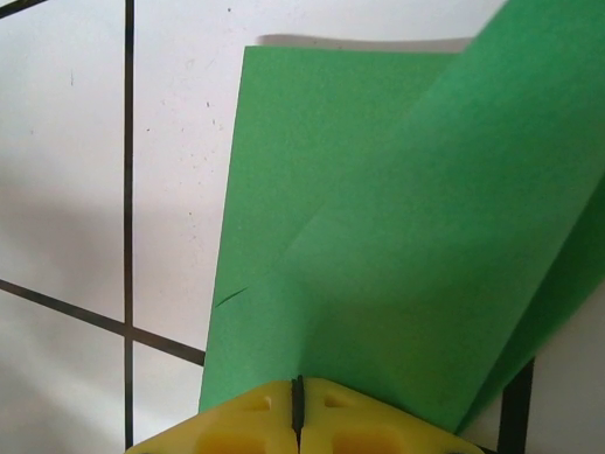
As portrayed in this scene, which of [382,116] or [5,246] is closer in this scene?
[382,116]

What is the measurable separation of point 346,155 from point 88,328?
0.104 m

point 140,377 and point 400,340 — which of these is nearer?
point 400,340

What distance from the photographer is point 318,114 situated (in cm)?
8.7

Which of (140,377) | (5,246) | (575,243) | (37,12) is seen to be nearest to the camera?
(575,243)

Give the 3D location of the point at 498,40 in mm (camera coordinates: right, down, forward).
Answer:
(29, -28, 69)

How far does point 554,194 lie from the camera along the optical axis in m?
0.065

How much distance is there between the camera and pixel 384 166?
0.258 ft

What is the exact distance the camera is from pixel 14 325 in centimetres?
17.0

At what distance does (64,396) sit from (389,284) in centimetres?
12.9

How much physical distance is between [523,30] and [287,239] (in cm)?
5.3

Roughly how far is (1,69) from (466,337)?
0.179 meters

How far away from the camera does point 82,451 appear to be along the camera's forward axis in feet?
0.483

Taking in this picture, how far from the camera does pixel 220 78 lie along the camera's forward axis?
0.104m

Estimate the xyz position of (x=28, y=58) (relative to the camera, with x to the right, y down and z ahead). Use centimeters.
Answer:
(-9.2, -5.7, 15.2)

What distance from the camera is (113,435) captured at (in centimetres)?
13.6

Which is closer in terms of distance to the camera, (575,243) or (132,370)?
(575,243)

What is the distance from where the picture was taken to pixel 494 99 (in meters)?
0.069

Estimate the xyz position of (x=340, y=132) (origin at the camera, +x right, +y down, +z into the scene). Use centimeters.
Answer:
(0.7, -1.7, 8.5)

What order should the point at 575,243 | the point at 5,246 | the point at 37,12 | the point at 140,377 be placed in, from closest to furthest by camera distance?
1. the point at 575,243
2. the point at 140,377
3. the point at 37,12
4. the point at 5,246

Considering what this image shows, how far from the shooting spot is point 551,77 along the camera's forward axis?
0.212ft

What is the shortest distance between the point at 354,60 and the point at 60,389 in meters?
0.144

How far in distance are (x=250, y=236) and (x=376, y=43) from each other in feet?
0.149
